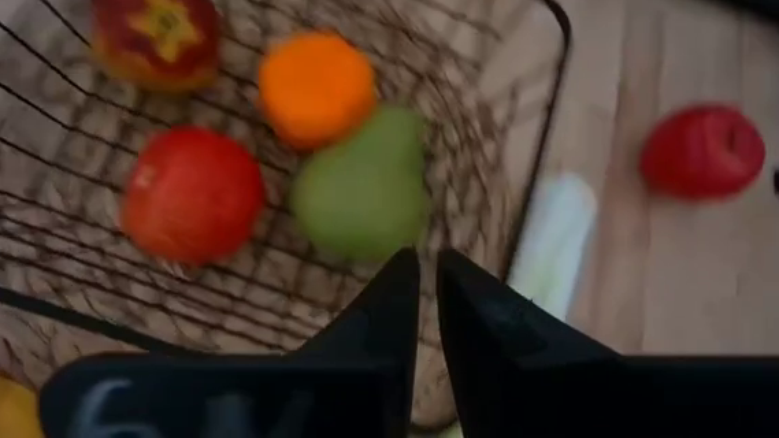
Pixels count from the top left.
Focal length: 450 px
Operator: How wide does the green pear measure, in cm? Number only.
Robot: 7.4
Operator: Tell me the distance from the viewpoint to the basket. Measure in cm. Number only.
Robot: 26.2
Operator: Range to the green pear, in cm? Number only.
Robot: 24.0
